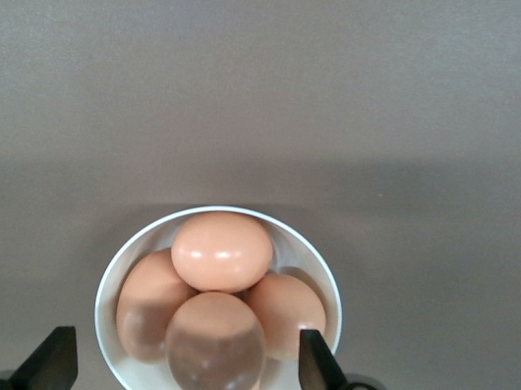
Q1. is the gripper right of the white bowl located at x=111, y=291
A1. yes

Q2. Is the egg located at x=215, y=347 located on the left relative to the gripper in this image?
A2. no

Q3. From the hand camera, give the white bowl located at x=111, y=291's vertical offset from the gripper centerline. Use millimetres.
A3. Go 9 mm up.

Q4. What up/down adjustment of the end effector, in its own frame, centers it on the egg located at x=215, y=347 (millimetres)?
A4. Shift 3 mm down to line up.

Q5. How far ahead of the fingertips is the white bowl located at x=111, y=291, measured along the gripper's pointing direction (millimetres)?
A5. Around 30 mm to go.

